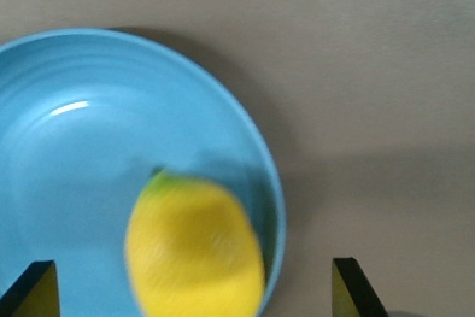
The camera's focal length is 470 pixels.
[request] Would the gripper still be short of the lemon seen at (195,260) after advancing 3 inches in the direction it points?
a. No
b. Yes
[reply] a.
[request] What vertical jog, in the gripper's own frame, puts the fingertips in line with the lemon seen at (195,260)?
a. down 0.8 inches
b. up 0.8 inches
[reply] a.
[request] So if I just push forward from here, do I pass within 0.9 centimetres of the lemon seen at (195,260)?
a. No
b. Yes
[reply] a.
